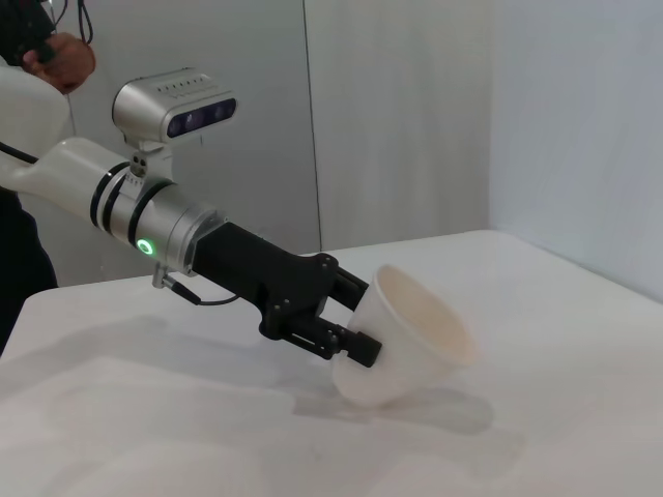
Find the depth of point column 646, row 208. Its depth is about 58.6 centimetres.
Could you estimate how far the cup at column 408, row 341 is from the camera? That's 38.5 centimetres.
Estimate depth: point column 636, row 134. The depth is 58.5 centimetres.
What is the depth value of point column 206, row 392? Close to 47.3 centimetres.
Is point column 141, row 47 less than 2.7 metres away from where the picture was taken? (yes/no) yes
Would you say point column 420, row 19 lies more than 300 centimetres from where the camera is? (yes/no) no
